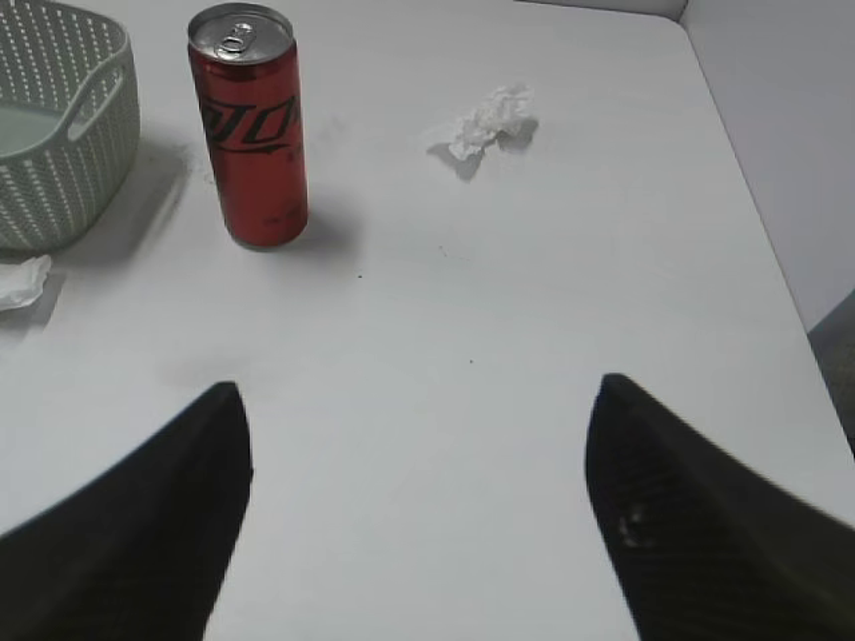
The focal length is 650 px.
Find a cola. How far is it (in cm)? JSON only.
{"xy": [253, 131], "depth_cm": 36.4}
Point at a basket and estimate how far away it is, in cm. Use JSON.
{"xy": [60, 147], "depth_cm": 36.9}
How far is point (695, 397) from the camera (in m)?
0.401
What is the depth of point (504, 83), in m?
0.578
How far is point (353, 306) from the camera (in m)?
0.420
